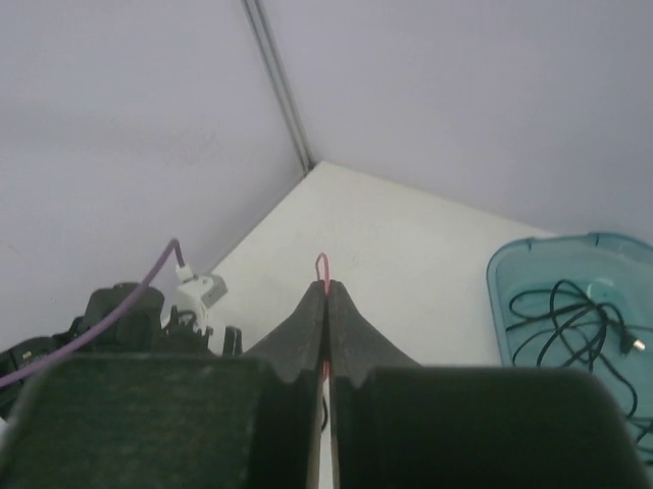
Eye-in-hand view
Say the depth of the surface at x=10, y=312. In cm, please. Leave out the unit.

64.9

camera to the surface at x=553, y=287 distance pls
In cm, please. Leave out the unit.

63.1

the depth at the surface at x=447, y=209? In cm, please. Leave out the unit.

83.9

